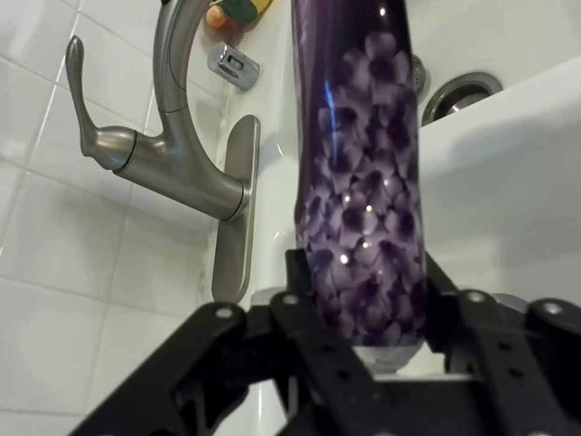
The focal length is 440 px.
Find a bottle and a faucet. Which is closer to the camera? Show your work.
Bottle: pixel (359, 209), depth: about 13.4 cm
Faucet: pixel (162, 161), depth: about 45.8 cm
Compare the depths: 13.4 < 45.8
Answer: bottle
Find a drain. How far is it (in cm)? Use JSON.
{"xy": [469, 88], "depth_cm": 55.4}
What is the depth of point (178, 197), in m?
0.497
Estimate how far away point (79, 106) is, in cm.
40.7
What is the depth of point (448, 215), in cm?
50.4
